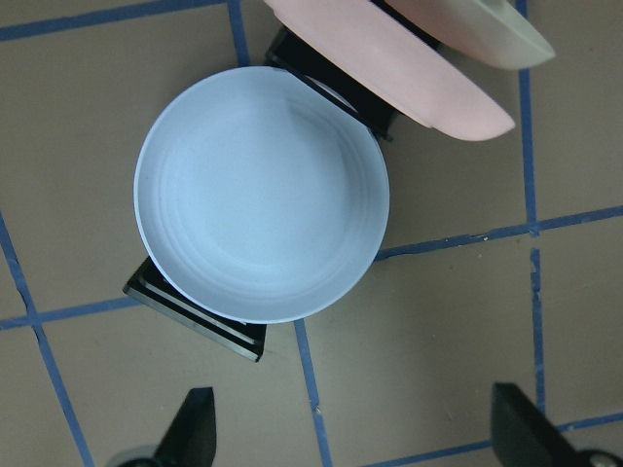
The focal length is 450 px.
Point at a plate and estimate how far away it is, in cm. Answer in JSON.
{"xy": [263, 187], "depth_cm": 39.5}
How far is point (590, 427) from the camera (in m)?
0.507
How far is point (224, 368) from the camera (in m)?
0.451
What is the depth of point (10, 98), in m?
0.369
